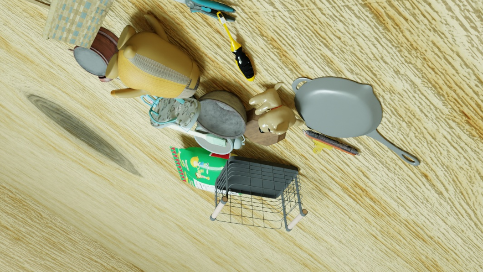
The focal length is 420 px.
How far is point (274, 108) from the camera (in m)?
0.904
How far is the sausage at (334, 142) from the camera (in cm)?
101.2
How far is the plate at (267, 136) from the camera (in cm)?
108.3
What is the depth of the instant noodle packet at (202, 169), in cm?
127.8
